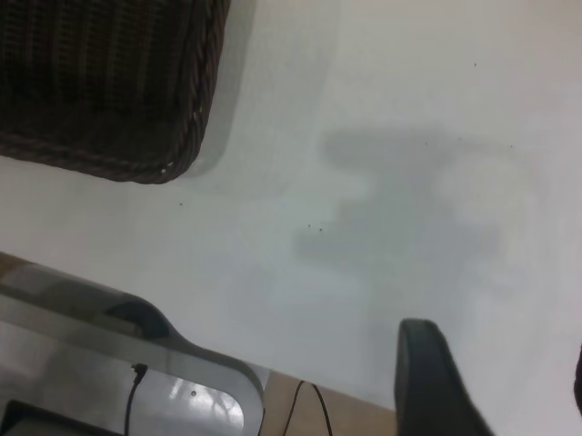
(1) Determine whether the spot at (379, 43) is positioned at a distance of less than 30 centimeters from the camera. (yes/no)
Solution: no
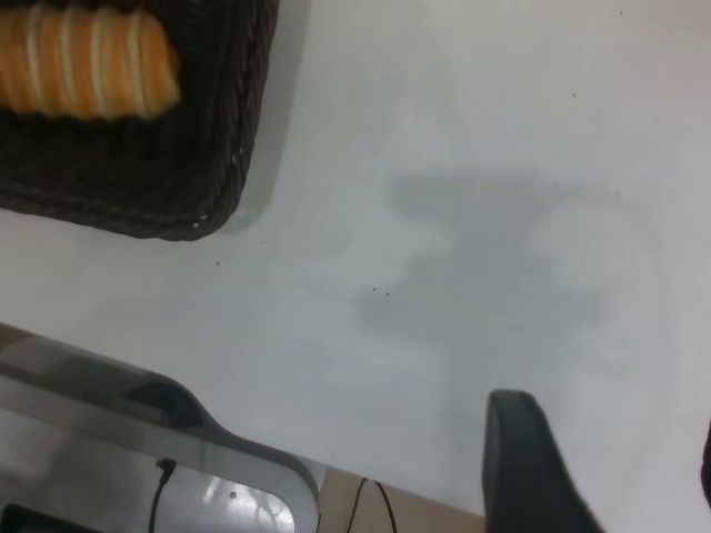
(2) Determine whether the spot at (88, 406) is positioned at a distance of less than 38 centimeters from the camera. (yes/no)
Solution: no
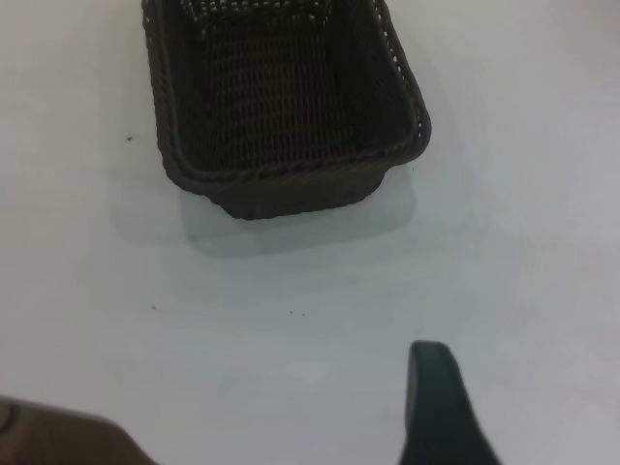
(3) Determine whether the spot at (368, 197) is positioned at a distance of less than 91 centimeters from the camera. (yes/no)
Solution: yes
